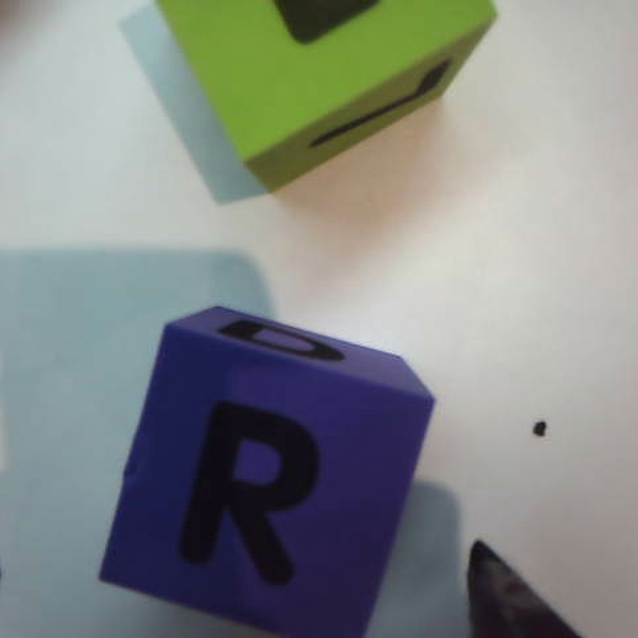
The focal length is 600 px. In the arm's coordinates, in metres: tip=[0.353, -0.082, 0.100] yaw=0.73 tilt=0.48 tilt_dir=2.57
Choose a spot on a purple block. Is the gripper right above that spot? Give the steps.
Purple block: at (269, 471)
Spot straight below the gripper: (252, 516)
Gap right in the picture ~ 0.003 m
Gap up in the picture ~ 0.009 m
Picture right, in the arm's axes = (cos(yaw), sin(yaw)) = (cos(0.73), sin(0.73)) = (0.745, 0.667)
Picture up, in the arm's axes = (-sin(yaw), cos(yaw)) = (-0.667, 0.745)
Move = gap right * picture right + gap up * picture up = 0.003 * (0.745, 0.667) + 0.009 * (-0.667, 0.745) = (-0.004, 0.009) m
Target = tip + move = (0.353, -0.082) + (-0.004, 0.009) = (0.349, -0.073) m
Distance to move = sqrt((-0.004)**2 + 0.009**2) = 0.010 m
Lined up (within 0.02 m)? 0.010 < 0.02, so yes
